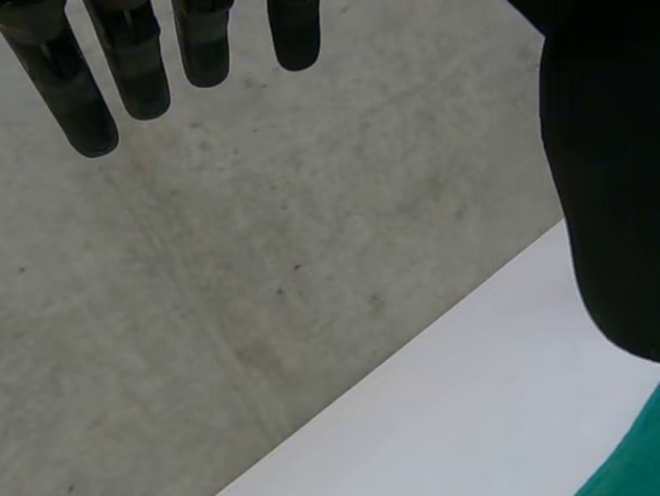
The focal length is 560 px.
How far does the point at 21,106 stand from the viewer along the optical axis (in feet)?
1.937

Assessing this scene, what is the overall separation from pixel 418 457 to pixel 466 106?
609 millimetres

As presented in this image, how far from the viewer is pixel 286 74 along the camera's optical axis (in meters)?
0.746

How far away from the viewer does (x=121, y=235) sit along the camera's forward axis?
0.612 meters

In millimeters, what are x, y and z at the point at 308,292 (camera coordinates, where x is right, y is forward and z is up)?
(-28, 705, -57)

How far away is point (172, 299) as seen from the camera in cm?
62.5

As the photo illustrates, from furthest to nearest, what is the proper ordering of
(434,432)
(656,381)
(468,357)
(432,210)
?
(432,210) > (468,357) > (434,432) > (656,381)

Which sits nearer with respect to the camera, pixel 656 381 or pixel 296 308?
pixel 656 381

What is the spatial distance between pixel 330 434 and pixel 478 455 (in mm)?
226

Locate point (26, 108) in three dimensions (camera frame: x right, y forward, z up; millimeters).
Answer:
(-326, 592, 149)

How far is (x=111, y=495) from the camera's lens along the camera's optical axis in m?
0.557

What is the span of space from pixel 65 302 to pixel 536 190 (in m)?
0.727

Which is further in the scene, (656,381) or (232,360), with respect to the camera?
(232,360)

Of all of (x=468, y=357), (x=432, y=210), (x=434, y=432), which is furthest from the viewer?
(x=432, y=210)

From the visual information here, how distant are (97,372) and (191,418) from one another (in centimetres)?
11.6

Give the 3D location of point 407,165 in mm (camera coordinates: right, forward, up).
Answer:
(111, 814, 118)

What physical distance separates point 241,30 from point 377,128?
8.85 inches

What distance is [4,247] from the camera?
0.557m

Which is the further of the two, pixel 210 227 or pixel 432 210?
pixel 432 210

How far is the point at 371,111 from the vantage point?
0.802m

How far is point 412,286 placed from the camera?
781mm

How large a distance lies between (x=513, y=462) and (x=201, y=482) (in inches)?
14.64

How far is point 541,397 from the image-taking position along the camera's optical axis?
16.89 inches
